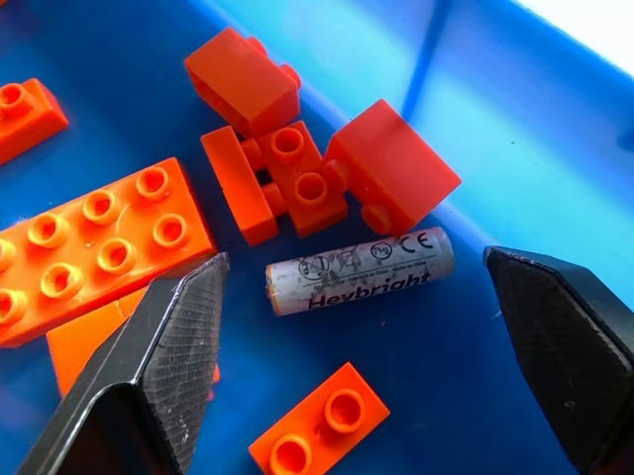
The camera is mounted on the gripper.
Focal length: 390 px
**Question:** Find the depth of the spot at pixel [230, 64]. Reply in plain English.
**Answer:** The distance from the camera to the spot at pixel [230, 64] is 119 millimeters.

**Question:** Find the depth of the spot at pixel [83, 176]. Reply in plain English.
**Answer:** The distance from the camera to the spot at pixel [83, 176] is 125 millimeters.

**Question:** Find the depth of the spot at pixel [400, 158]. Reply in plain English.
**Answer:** The distance from the camera to the spot at pixel [400, 158] is 103 millimeters.

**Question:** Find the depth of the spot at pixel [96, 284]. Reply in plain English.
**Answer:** The distance from the camera to the spot at pixel [96, 284] is 101 millimeters.

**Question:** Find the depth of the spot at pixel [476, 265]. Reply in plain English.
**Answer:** The distance from the camera to the spot at pixel [476, 265] is 112 millimeters.

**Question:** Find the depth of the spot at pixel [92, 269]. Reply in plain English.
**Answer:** The distance from the camera to the spot at pixel [92, 269] is 103 millimeters.

